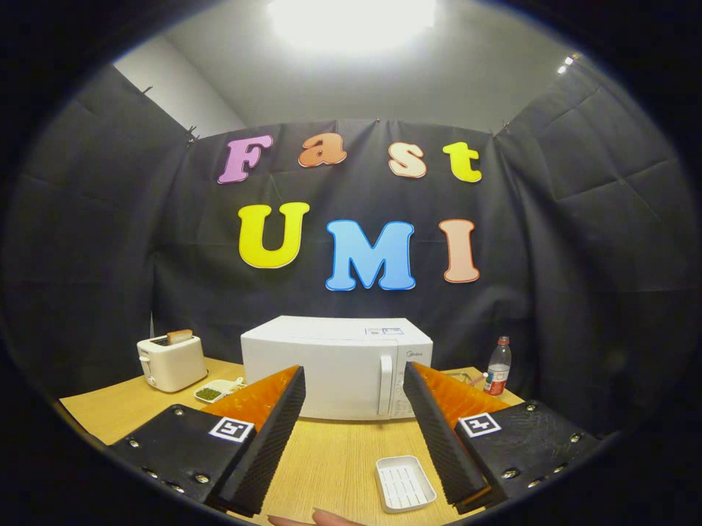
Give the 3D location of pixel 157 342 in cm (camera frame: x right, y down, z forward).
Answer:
(-57.3, 26.1, 49.5)

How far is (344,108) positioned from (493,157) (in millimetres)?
1738

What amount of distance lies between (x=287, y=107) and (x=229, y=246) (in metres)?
2.104

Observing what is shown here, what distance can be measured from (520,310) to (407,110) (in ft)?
7.291

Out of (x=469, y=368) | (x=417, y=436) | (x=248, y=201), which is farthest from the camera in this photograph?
(x=248, y=201)

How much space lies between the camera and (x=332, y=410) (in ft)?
1.433

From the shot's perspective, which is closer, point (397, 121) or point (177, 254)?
point (177, 254)

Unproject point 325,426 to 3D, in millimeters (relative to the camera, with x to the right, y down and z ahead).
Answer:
(-60, 415, 412)

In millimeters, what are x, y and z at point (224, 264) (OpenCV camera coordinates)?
(-540, 1, 922)

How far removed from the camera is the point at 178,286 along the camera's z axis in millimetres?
901

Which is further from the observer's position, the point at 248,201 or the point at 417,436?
the point at 248,201

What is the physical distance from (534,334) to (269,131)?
171.9cm

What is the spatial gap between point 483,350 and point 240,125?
310.5 centimetres

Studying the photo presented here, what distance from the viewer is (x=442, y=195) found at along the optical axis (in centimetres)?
96.4

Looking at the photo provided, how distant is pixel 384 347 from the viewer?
1.426 feet

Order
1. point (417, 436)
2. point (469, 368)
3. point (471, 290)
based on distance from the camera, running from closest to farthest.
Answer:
point (417, 436) < point (469, 368) < point (471, 290)

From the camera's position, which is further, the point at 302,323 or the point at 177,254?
the point at 177,254

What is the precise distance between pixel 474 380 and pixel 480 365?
26.7 cm

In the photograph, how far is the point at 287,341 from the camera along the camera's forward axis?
1.479ft

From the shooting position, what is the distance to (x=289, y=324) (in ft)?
2.041

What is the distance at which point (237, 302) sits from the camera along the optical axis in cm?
89.2

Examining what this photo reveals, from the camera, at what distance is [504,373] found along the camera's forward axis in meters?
0.440

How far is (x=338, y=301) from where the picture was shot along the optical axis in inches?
34.69
